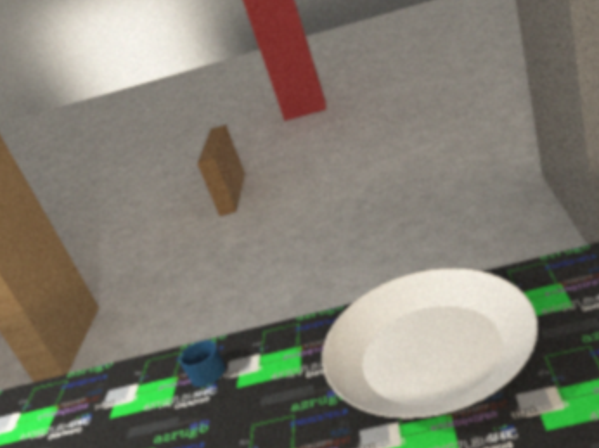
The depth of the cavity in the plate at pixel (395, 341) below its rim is 0.030 meters.
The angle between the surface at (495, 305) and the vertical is 58 deg.
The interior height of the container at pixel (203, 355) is 0.030 meters.
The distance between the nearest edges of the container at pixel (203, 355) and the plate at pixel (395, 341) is 0.164 meters.
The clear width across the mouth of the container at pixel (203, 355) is 0.049 meters.
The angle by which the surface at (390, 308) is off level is 31 deg.
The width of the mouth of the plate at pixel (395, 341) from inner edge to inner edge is 0.271 meters.
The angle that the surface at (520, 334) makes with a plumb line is 57 deg.
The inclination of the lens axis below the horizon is 28 deg.
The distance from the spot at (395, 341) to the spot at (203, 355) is 0.286 meters.
